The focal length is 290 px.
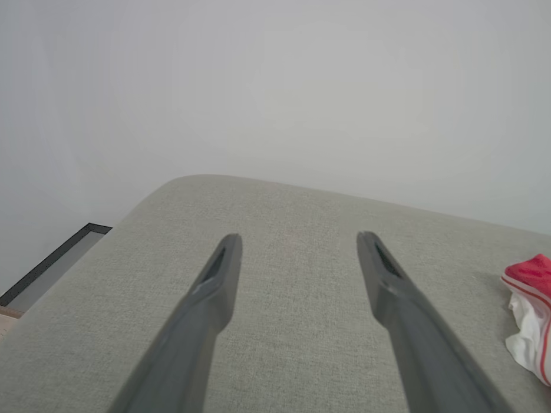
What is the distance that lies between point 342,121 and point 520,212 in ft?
1.555

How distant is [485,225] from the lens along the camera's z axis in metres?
0.414

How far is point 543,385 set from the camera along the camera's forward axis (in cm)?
22.3

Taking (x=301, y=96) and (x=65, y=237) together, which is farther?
(x=65, y=237)

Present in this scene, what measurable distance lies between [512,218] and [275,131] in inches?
22.93

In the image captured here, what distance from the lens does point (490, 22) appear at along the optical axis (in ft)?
1.416

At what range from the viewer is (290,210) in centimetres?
41.9

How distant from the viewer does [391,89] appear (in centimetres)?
51.3

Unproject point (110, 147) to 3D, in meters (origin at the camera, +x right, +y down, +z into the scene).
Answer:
(-0.371, -0.134, 0.680)

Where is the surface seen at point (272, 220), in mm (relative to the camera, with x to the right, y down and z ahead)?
(-3, 18, 400)

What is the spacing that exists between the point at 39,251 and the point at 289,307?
711 millimetres

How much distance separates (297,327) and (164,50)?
541 millimetres

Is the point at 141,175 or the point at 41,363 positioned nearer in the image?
the point at 41,363

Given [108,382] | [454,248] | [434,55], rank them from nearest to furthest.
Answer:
[108,382], [454,248], [434,55]

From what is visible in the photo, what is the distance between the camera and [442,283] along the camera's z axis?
0.309 meters

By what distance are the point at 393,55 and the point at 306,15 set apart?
16.7cm

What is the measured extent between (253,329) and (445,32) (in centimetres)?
54.2

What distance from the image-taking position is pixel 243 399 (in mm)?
220

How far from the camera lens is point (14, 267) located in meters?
0.660

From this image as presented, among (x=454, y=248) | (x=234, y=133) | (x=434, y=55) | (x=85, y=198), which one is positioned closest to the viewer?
(x=454, y=248)

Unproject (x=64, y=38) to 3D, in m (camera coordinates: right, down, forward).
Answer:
(-0.406, -0.325, 0.564)

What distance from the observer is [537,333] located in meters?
0.256
